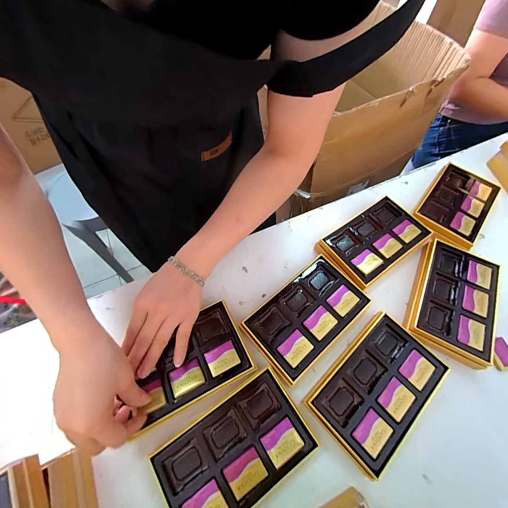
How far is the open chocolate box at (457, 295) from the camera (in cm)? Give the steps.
Edges: (470, 253), (445, 354)
Real size ≈ 15.5 cm
Size in the image = √((470 − 445)² + (354 − 253)²) = 104 px
Focal length ≈ 250 px
Distance from the camera = focal length × real size / size in the image = 250 × 15.5 / 104 = 37.3 cm
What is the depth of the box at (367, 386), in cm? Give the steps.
Edges: (421, 344), (338, 442)
Real size ≈ 16.4 cm
Size in the image = √((421 − 338)² + (442 − 344)²) = 128 px
Distance from the camera = focal length × real size / size in the image = 250 × 16.4 / 128 = 32.0 cm
